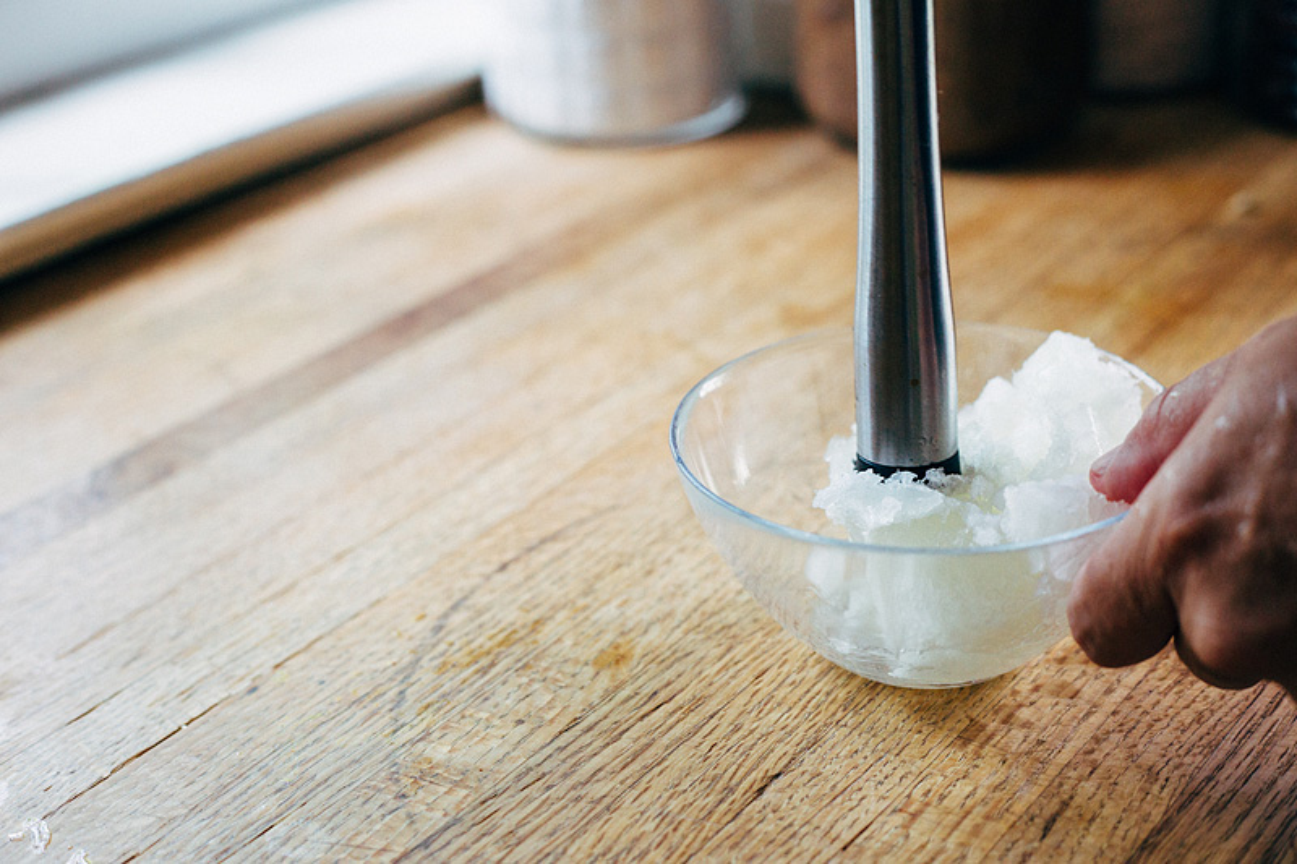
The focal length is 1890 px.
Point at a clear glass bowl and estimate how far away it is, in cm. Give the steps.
Location: (842, 577)
Opposite edges: (691, 393), (1041, 650)
Apparent size = √((1041 - 691)² + (650 - 393)²) = 434 px
Actual size ≈ 12.0 cm
Distance = focal length × actual size / apparent size = 1890 × 12.0 / 434 = 52.3 cm
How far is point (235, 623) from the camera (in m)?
0.622
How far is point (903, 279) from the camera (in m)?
0.510
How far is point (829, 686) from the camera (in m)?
0.561
